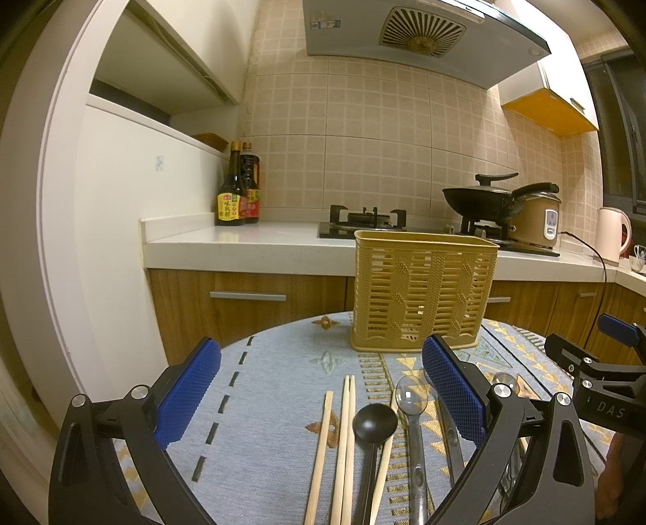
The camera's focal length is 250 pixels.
- the spot at pixel 397,425 depth (from camera): 185 millimeters.
- the spot at pixel 311,423 depth (from camera): 191 millimeters.
- 3D distance between the spot at pixel 397,425 and the spot at pixel 433,164: 1019 millimeters.
- depth to the spot at pixel 433,164: 937 millimeters.
